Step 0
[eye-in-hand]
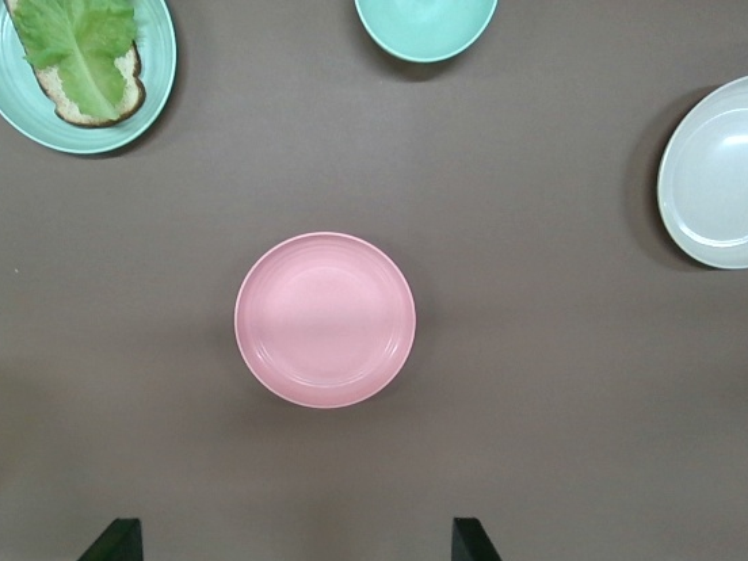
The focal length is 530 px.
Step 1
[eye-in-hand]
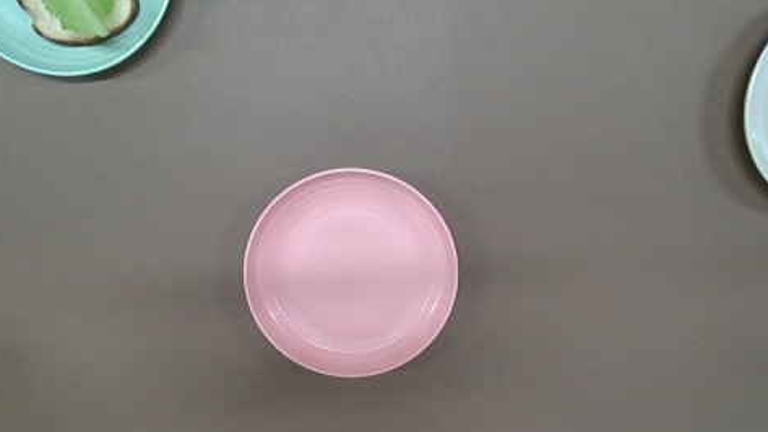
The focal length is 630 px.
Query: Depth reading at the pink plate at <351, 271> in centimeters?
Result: 60.2 centimetres.
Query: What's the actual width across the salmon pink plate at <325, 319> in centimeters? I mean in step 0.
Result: 19.8 centimetres.
